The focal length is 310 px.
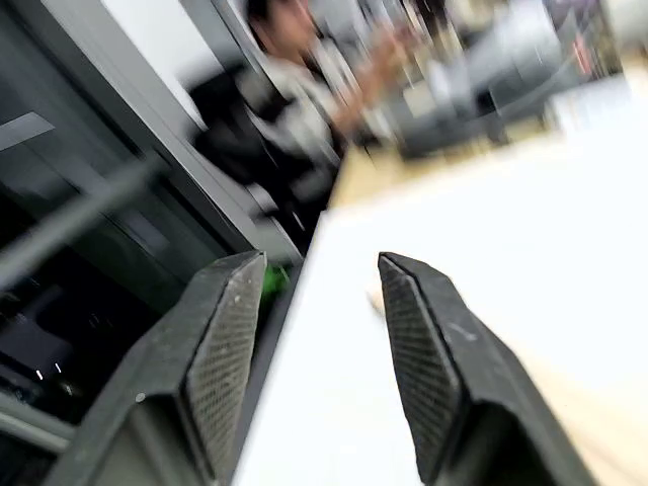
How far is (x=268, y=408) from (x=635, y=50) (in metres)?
0.58

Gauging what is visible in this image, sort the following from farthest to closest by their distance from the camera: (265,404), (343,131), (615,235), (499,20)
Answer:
(343,131), (499,20), (265,404), (615,235)

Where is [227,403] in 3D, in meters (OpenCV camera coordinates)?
(-0.021, 0.033, 0.066)

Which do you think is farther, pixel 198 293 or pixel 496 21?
pixel 496 21

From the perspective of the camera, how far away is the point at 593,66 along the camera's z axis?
1.171ft

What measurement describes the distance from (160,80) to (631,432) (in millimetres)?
1444

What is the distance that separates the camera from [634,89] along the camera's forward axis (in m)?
0.29

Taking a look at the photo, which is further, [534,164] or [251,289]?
[534,164]

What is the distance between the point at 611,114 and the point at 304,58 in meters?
0.84

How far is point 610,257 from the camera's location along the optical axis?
0.672 ft

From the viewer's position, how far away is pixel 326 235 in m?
0.41

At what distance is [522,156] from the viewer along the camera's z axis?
1.050 feet

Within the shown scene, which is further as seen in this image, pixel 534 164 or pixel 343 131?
pixel 343 131

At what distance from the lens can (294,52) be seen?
90.3 centimetres

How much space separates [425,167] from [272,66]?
0.71 metres

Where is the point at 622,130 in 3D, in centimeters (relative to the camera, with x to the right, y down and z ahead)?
(27.3, -11.1, 27.7)

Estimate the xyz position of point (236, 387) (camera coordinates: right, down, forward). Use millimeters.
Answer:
(-20, 31, 71)

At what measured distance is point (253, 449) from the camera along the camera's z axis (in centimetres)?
23.9

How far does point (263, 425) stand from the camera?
0.821ft

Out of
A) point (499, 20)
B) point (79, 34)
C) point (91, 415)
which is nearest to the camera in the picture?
point (91, 415)

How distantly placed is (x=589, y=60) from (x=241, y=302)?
51.7 cm

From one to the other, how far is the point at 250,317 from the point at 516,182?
0.31 m

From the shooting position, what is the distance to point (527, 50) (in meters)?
0.42
